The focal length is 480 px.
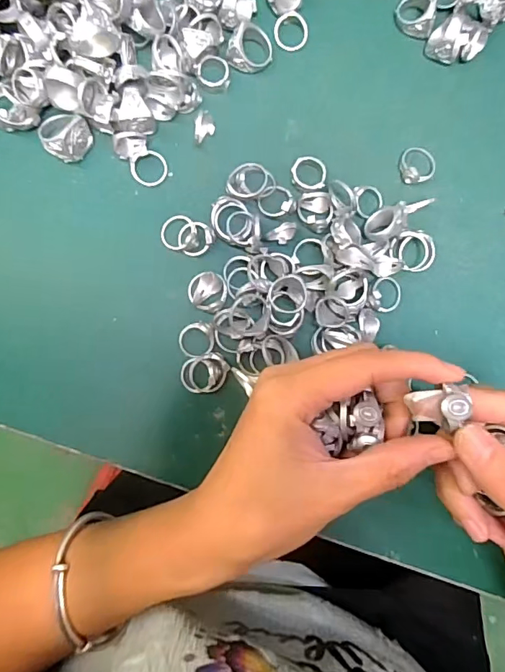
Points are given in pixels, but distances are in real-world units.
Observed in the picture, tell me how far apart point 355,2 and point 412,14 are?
1.52 inches

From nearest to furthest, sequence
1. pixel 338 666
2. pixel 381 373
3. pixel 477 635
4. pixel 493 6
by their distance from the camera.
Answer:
pixel 381 373 < pixel 338 666 < pixel 493 6 < pixel 477 635

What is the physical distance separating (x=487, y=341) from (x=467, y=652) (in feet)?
0.807

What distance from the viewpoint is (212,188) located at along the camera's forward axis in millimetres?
293

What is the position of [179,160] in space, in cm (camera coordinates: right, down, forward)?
(-4.6, -11.0, 29.1)

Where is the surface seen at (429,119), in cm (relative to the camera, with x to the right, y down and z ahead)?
(11.6, -14.2, 30.2)

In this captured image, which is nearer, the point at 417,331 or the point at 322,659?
the point at 322,659

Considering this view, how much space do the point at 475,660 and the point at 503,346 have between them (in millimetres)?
251

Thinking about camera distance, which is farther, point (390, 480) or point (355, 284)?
point (355, 284)

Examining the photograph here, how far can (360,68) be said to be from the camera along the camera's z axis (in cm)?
30.0

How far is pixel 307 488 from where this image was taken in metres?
0.192

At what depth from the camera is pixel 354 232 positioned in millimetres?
291

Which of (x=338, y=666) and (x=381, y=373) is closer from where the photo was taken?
(x=381, y=373)

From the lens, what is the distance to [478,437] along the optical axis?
18.5cm

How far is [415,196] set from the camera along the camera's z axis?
30.1cm

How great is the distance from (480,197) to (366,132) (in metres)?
0.086

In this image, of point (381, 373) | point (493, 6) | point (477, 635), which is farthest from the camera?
point (477, 635)

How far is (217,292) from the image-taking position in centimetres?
28.8

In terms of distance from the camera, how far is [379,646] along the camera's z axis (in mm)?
292

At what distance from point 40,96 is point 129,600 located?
0.269 meters

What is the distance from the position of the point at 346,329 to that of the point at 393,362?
10.0 cm

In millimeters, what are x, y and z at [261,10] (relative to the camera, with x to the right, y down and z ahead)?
(6, -210, 293)

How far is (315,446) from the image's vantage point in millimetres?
198
